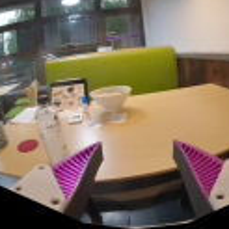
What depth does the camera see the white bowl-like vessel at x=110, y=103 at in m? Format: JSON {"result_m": 0.70}
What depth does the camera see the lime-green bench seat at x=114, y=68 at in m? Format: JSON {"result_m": 1.41}
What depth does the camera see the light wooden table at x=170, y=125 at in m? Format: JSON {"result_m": 0.56}
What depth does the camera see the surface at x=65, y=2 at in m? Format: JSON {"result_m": 2.08}
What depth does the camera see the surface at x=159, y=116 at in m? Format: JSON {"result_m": 0.66}
